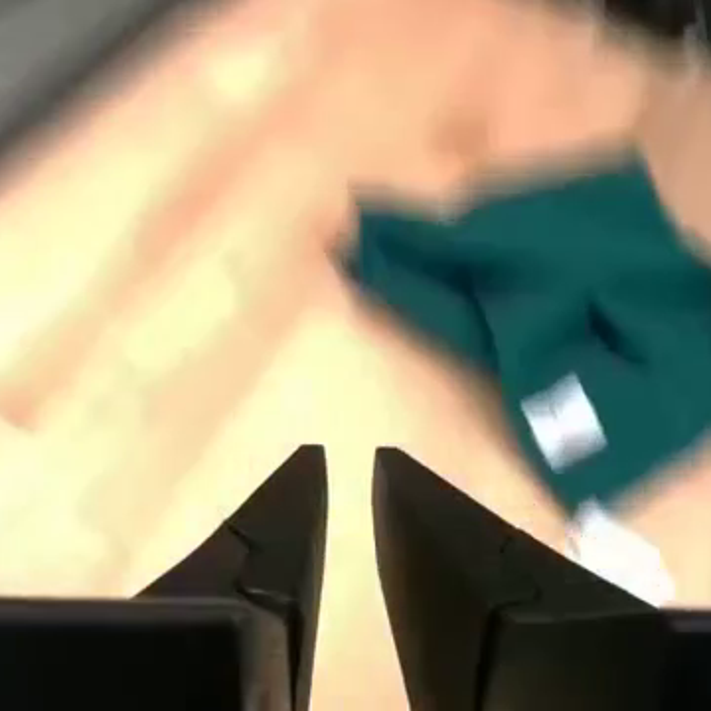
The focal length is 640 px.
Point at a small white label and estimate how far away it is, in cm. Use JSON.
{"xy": [559, 411], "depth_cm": 38.7}
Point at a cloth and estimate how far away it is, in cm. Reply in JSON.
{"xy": [553, 285], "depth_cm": 40.2}
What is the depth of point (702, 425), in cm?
39.7
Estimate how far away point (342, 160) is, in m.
0.492
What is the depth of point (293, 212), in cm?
45.9
